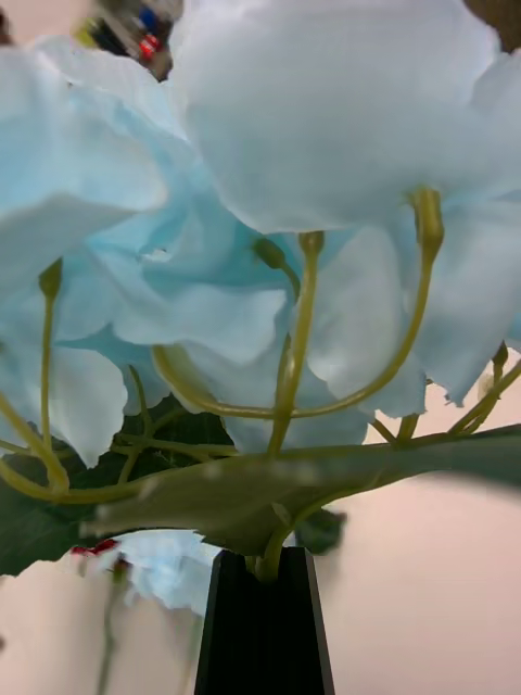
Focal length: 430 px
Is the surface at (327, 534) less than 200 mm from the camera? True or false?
False
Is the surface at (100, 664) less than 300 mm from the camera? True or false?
False
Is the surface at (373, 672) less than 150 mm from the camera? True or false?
False
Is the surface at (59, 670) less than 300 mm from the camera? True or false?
False
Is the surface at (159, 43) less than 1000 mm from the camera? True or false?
False
